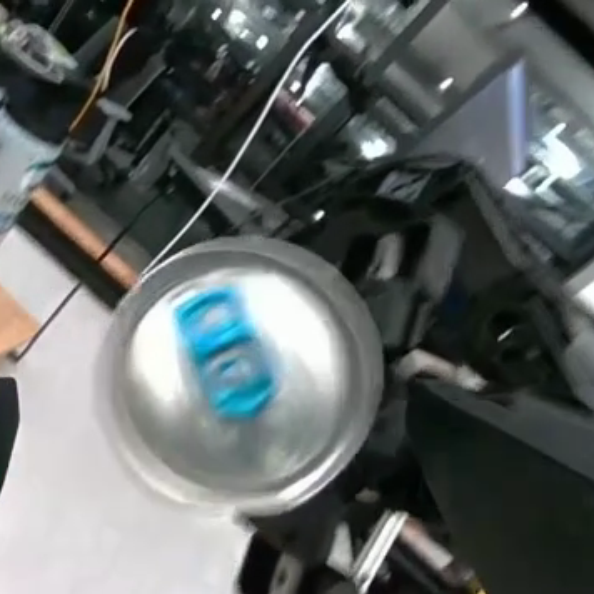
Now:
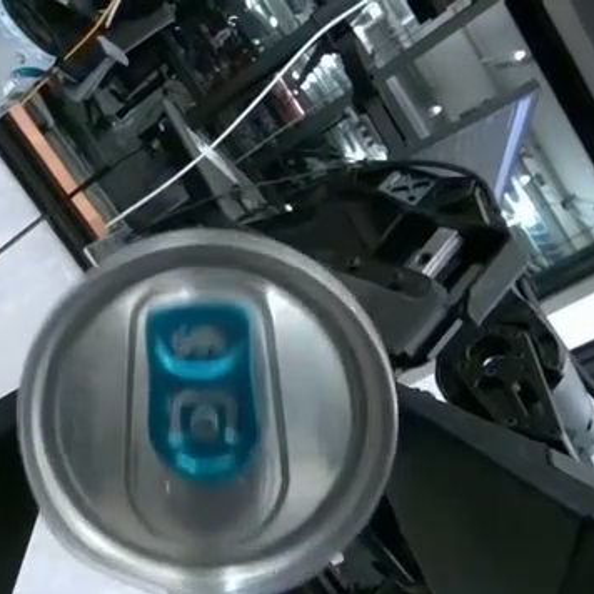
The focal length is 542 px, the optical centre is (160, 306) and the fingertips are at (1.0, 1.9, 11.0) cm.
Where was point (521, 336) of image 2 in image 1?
[528, 306]
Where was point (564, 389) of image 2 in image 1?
[582, 347]
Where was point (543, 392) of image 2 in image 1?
[557, 353]
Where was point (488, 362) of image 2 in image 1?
[504, 336]
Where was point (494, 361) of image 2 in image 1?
[511, 333]
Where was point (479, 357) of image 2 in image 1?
[495, 333]
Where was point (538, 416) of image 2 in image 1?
[558, 375]
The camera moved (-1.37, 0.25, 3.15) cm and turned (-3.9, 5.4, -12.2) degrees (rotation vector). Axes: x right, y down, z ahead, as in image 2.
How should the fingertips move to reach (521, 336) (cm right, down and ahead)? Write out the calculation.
Same point in image 1: (528, 306)
Lens distortion: small
Without the rotation = (528, 306) rotated by (3.9, -5.4, 12.2) degrees = (453, 338)
Parallax in x = 453 - 521 = -68 px
Pixels from centre = 453 - 160 = 293 px
Depth = (focal length * move right - pixels from centre * move ahead) / parallax = (542 * (-1.37) - 293 * 3.15) / (-68) = (-742.54 - 922.95) / (-68) = -1665.49 / (-68) = 24.5 cm
Right of the camera ≈ 16.5 cm
Down from the camera ≈ 1.4 cm
From the fingertips = (right, down, depth) - fingertips = (16.5, 1.4, 24.5) - (1.0, 1.9, 11.0) = (15.5, -0.5, 13.5) cm
Between the fingers? no
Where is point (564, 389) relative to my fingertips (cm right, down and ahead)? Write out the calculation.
Same point in image 1: (582, 347)
Lens distortion: small
Without the rotation = (582, 347) rotated by (3.9, -5.4, 12.2) degrees = (490, 386)
Parallax in x = 490 - 564 = -74 px
Pixels from centre = 490 - 160 = 330 px
Depth = (focal length * move right - pixels from centre * move ahead) / parallax = (542 * (-1.37) - 330 * 3.15) / (-74) = (-742.54 - 1039.5) / (-74) = -1782.04 / (-74) = 24.1 cm
Right of the camera ≈ 18.3 cm
Down from the camera ≈ 3.8 cm
From the fingertips = (right, down, depth) - fingertips = (18.3, 3.8, 24.1) - (1.0, 1.9, 11.0) = (17.3, 1.9, 13.1) cm
Between the fingers? no
